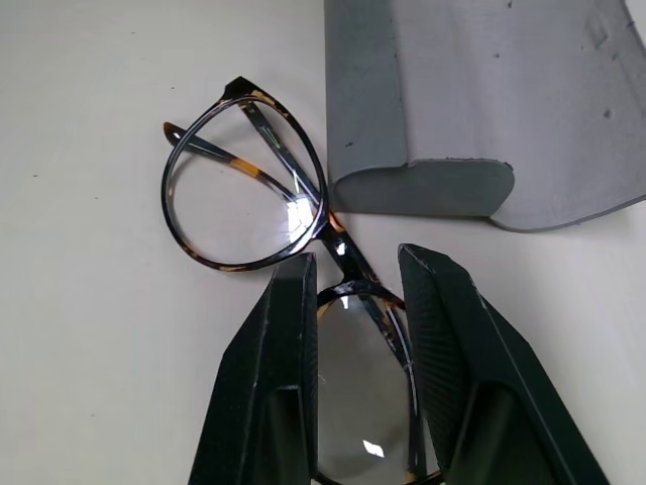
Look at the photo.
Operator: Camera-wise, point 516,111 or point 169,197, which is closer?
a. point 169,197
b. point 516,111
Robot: a
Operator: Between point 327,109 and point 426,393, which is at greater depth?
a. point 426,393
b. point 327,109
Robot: b
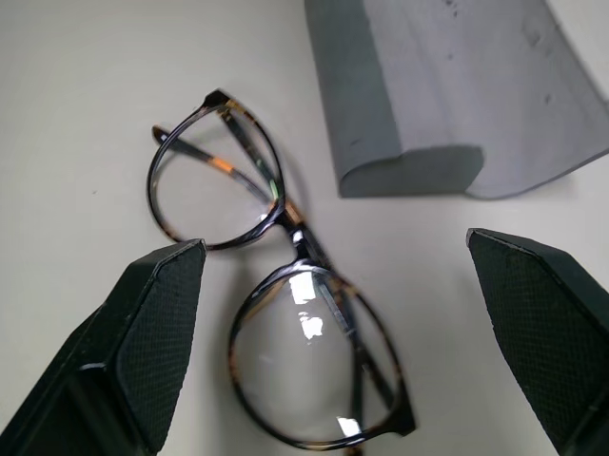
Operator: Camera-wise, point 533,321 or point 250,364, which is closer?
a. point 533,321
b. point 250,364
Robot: a
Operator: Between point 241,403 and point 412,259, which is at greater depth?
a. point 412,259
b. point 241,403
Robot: a
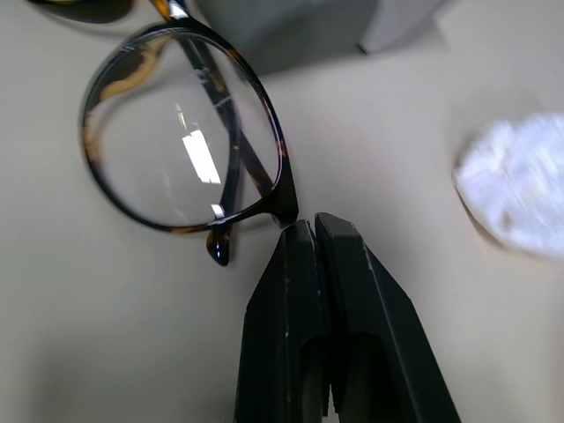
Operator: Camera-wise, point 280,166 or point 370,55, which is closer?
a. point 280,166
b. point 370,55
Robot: a
